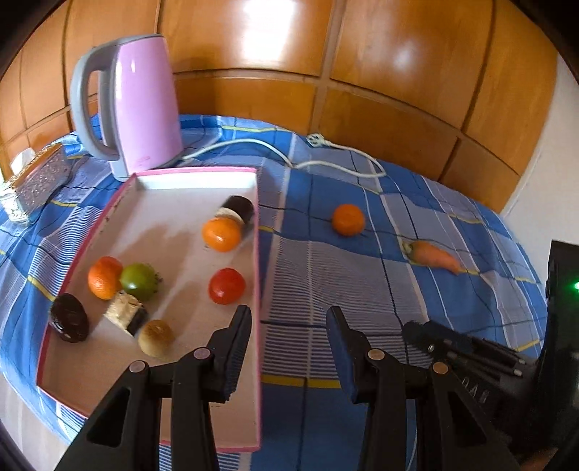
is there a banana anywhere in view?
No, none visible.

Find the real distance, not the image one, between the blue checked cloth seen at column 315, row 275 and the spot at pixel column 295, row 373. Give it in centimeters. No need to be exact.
10 cm.

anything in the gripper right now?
No, it looks empty.

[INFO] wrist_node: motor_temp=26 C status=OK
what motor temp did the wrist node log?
The wrist node logged a motor temp of 26 C.

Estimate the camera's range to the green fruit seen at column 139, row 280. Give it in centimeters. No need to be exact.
15 cm.

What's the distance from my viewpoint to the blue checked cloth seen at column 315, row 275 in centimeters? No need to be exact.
22 cm.

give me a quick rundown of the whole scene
A pink-rimmed tray holding several fruit- and vegetable-like items sits on a blue checked cloth, with a pink and grey kettle behind it. A round orange item and a carrot-like item lie on the cloth to the right, along with a white cable. Wooden panels line the back and black gripper fingers show at the bottom.

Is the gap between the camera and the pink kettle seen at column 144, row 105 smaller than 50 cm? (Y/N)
Y.

